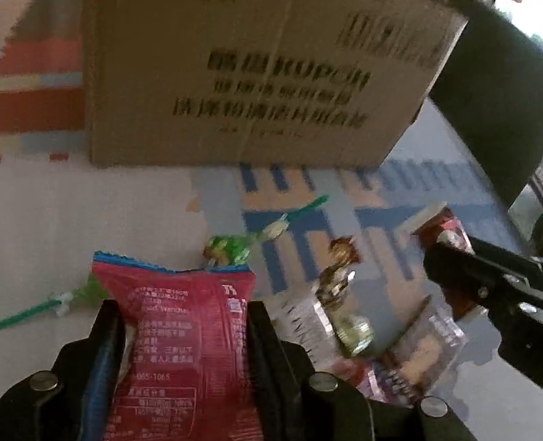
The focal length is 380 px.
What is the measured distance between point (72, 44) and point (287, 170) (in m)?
0.26

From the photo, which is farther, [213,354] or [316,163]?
[316,163]

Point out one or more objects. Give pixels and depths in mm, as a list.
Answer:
- pink-red snack packet [181,364]: 93 mm
- large cardboard box [249,68]: 200 mm
- gold-wrapped candy [339,284]: 210 mm

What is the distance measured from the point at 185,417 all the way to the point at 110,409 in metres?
0.02

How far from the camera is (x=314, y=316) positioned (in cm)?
18.3

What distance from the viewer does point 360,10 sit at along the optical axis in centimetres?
18.3

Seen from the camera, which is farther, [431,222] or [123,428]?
[431,222]

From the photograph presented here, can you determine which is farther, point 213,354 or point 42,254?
point 42,254

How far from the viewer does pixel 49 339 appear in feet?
0.52

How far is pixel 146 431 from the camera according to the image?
0.272ft

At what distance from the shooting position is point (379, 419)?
76 mm

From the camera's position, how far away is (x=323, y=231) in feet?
0.85

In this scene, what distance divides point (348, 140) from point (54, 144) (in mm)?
215

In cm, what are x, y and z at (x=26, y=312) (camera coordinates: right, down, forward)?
(-12.3, 4.9, 16.1)

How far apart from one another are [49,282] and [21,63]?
0.25 metres

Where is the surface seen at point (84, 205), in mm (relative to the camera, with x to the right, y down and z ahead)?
(-114, -10, 213)

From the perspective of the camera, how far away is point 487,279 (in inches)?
5.51

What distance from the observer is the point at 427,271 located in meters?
0.17
